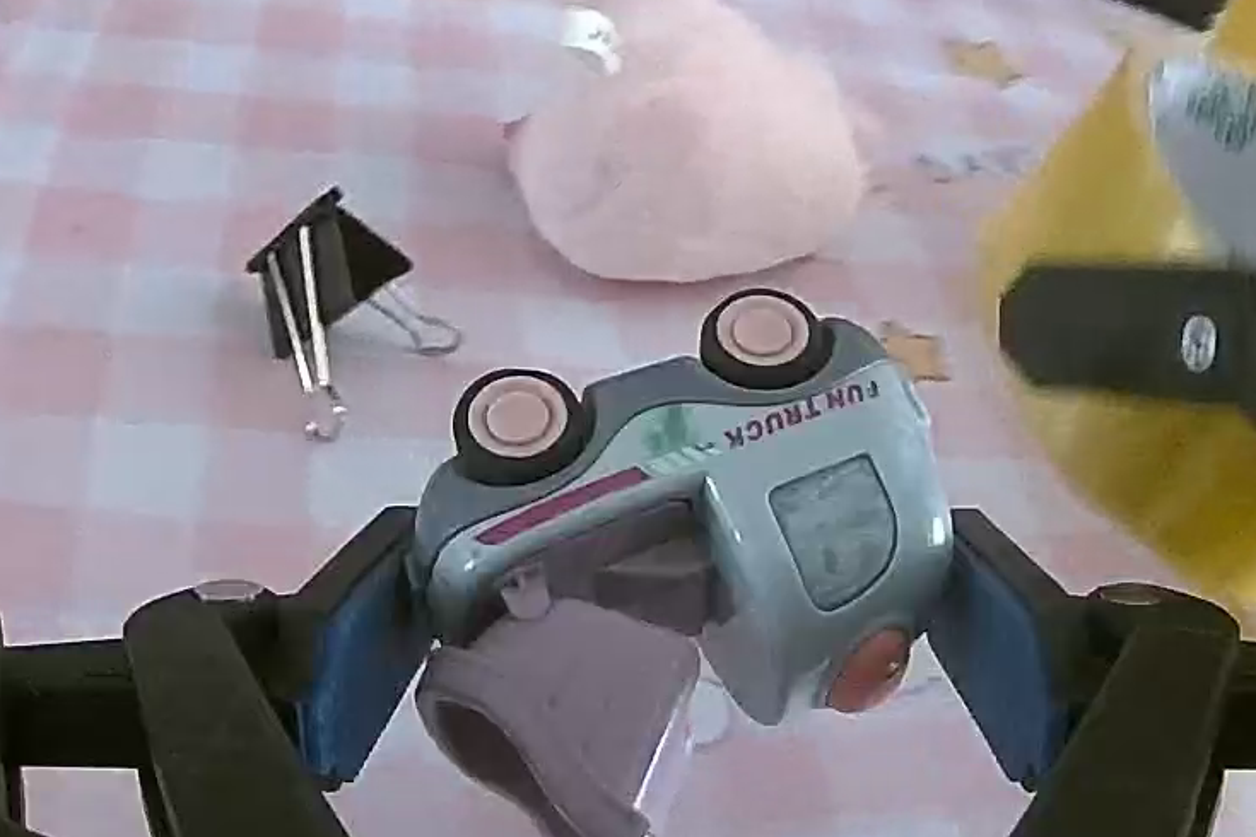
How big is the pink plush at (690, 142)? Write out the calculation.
Physical span ≈ 7.7 cm
Endpoints: (593, 272), (769, 39)
Apparent span = √((769 - 593)² + (272 - 39)²) = 292 px
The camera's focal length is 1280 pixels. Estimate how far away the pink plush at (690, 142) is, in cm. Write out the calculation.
Depth = focal length · physical span / apparent span = 1280 · 7.7 / 292 = 33.8 cm
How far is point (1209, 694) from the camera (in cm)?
8.0
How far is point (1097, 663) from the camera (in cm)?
9.6
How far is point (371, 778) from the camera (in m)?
0.224
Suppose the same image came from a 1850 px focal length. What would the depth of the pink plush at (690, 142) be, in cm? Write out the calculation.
Depth = focal length · physical span / apparent span = 1850 · 7.7 / 292 = 48.8 cm
